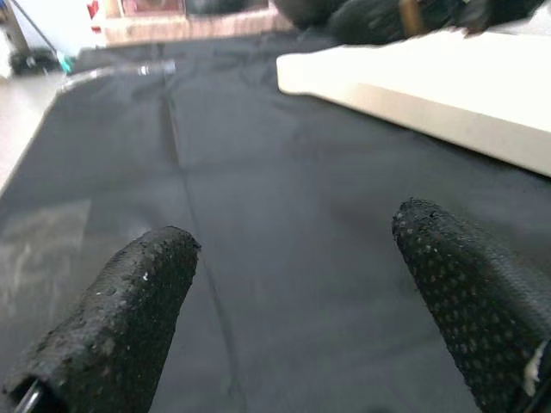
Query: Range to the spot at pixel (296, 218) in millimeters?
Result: 261
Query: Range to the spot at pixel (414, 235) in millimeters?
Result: 90
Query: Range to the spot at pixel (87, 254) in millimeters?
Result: 233
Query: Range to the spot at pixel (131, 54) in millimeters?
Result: 658
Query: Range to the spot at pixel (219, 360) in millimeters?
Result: 173
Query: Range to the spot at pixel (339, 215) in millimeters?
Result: 262
